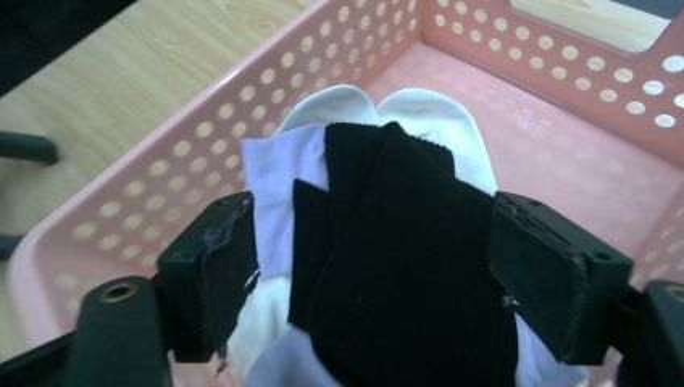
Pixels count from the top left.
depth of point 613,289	6.6 centimetres.
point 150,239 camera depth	19.9 centimetres.
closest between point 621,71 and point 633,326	Point 633,326.
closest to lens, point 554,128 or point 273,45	Point 273,45.
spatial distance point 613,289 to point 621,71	17.9 centimetres.
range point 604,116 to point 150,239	27.8 centimetres.
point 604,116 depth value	21.1 centimetres.
